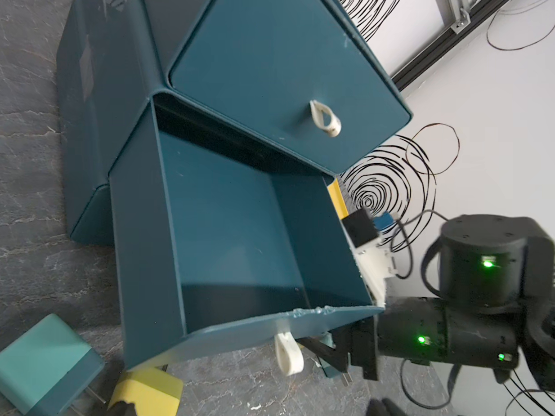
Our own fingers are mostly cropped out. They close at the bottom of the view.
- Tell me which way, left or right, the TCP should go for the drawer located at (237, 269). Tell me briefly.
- Left, I think.
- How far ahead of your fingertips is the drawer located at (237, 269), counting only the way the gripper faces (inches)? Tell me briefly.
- 5.7 inches ahead.
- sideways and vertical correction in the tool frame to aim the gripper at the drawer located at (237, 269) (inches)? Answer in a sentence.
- Shift 0.4 inches to the left and 1.6 inches down.
